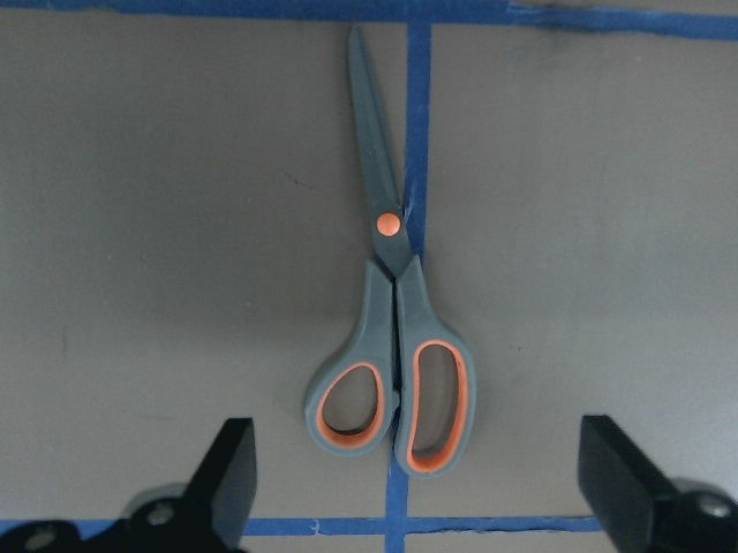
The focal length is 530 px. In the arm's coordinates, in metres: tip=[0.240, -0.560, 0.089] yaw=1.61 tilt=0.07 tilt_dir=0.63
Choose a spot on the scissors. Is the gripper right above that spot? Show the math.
Scissors: pixel (398, 325)
Where the gripper would land: (392, 377)
Offset right in the image ≈ 0.003 m
Offset up in the image ≈ 0.023 m
Image right, in the arm's axes = (cos(yaw), sin(yaw)) = (cos(1.61), sin(1.61)) = (-0.039, 0.999)
Image up, in the arm's axes = (-sin(yaw), cos(yaw)) = (-0.999, -0.039)
Move = offset right × image right + offset up × image up = 0.003 × (-0.039, 0.999) + 0.023 × (-0.999, -0.039) = (-0.023, 0.002) m
New position = tip + move = (0.240, -0.560) + (-0.023, 0.002) = (0.217, -0.558) m
Distance to move = √((-0.023)² + 0.002²) = 0.023 m
Lined up (within 0.02 m)? 0.023 ≥ 0.02, so no
